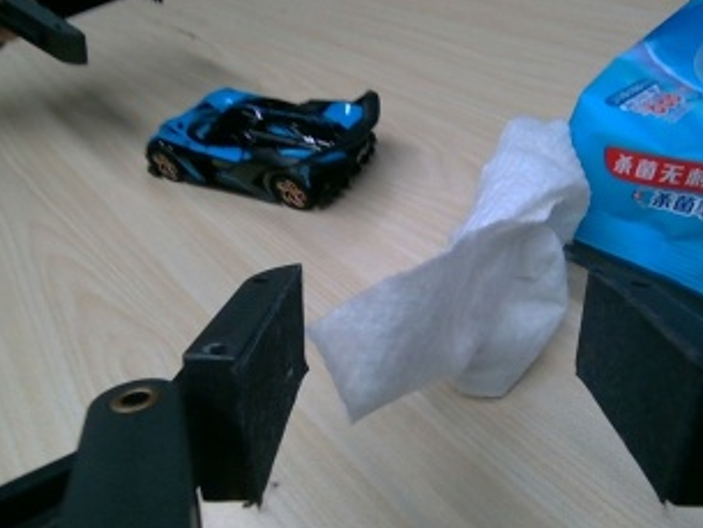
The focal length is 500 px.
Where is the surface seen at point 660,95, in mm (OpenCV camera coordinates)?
(114, -62, 174)

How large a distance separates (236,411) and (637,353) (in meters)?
0.06

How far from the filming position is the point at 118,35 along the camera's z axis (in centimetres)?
49.8

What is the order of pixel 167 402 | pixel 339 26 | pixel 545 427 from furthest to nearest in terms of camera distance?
1. pixel 339 26
2. pixel 545 427
3. pixel 167 402

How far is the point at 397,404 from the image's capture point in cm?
17.4

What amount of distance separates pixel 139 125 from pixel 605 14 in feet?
1.10

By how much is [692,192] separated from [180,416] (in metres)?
0.17

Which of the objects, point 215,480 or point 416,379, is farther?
point 416,379

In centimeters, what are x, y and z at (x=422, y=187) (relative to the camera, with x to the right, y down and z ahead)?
(3.7, -3.8, 25.1)

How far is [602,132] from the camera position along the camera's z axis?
0.17 m

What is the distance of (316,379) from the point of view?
188mm

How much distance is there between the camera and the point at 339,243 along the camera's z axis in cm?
23.5

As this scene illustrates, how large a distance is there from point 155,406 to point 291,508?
109mm

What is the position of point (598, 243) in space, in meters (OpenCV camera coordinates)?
(0.092, -0.008, 0.178)

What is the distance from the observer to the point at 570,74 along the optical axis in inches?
11.67

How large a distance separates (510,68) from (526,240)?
8.19 inches

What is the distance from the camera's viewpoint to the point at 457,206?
23.7cm

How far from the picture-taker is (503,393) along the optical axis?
16.6cm

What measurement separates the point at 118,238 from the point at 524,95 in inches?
9.49

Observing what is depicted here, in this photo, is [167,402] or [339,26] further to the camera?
[339,26]

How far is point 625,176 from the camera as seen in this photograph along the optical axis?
6.58 inches

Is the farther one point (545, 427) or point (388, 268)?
point (388, 268)

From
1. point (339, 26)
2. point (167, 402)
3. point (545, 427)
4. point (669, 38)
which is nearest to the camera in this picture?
point (167, 402)
